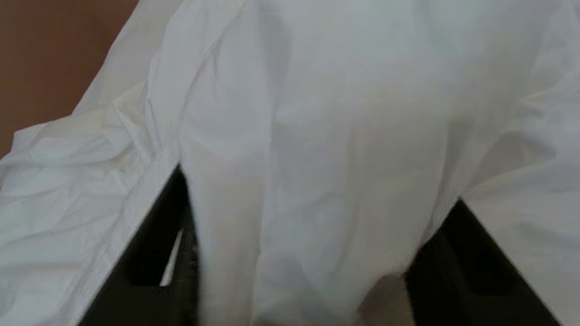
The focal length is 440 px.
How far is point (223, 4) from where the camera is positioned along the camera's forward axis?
0.354m

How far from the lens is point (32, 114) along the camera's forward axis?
1710 mm

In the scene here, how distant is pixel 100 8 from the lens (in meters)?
2.157

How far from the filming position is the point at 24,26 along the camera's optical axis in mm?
1840

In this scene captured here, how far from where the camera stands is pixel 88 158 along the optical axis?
1.816ft

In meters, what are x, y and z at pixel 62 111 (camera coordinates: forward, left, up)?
(1.864, 0.994, 0.226)

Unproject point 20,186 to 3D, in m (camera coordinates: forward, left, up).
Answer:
(0.585, 0.375, -0.033)

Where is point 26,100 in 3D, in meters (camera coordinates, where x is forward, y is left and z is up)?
(1.716, 1.070, 0.254)

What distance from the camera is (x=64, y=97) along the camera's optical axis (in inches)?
75.25

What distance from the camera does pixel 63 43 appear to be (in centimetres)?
202.1

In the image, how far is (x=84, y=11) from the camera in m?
2.167

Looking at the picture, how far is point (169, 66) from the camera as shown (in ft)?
1.181
